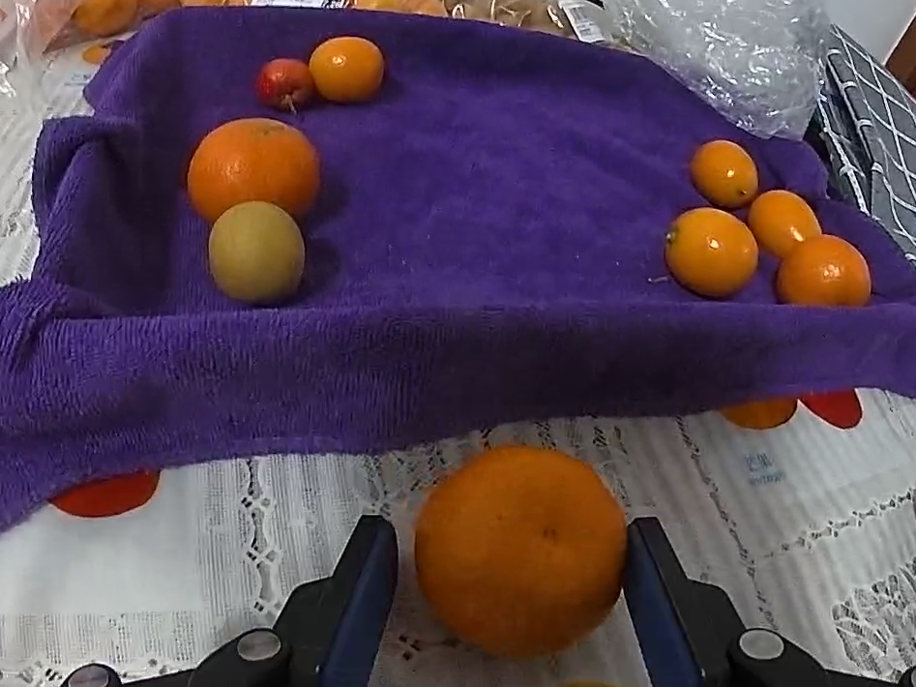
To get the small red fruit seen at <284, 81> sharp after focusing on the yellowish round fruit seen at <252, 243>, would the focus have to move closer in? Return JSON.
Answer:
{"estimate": "no"}
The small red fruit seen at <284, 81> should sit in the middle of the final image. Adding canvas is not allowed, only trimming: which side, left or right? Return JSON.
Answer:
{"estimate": "right"}
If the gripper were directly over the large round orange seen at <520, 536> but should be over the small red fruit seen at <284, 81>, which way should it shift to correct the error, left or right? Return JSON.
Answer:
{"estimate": "left"}
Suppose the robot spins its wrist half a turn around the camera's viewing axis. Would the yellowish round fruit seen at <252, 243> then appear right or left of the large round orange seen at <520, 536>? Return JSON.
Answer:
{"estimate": "right"}
